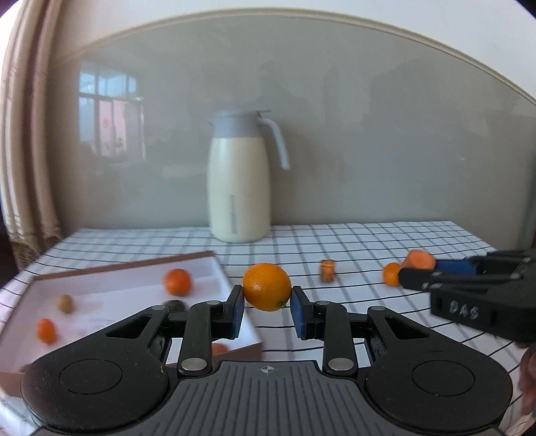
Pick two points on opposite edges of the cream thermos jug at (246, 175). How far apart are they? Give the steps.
True size ≈ 26.9 cm
Edges: (241, 242), (252, 111)
Size in the image = √((252 − 241)² + (242 − 111)²) = 131 px
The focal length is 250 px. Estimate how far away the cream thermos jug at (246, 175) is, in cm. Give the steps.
Distance from the camera = focal length × true size ÷ size in the image = 250 × 26.9 ÷ 131 = 51.3 cm
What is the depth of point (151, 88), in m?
0.505
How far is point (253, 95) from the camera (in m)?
0.528
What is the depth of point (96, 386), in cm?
4.3
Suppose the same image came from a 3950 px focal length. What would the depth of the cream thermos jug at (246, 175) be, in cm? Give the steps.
Distance from the camera = focal length × true size ÷ size in the image = 3950 × 26.9 ÷ 131 = 811.1 cm
